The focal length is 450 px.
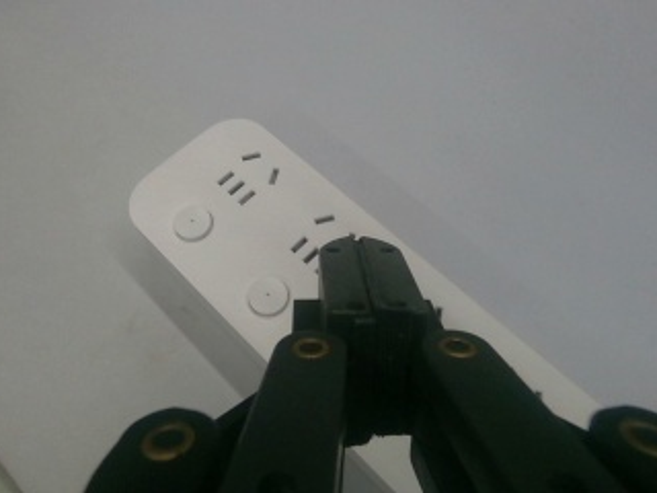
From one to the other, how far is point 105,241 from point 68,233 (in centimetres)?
1.8

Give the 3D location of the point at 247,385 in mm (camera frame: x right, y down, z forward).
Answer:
(-33, 56, 177)

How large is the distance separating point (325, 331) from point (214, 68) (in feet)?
0.678

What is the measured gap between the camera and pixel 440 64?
25.0 centimetres

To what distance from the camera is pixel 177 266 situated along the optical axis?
6.42 inches

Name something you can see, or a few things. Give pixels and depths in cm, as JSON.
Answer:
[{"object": "round button", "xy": [269, 298], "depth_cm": 15.8}]

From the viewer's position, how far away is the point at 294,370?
0.066 m

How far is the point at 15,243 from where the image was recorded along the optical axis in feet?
0.640

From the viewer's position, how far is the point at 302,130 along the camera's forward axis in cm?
22.8

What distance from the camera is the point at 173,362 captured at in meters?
0.179

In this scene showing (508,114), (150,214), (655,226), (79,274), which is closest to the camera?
(150,214)

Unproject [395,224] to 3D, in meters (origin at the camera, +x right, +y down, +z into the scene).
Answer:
(0.031, -0.010, 0.210)

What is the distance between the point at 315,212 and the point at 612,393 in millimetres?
141

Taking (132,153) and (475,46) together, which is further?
(475,46)

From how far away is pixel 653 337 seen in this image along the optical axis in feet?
0.640

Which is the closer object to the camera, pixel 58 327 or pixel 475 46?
pixel 58 327

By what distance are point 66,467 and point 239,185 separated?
125 millimetres

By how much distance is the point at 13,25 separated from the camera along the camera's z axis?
248mm
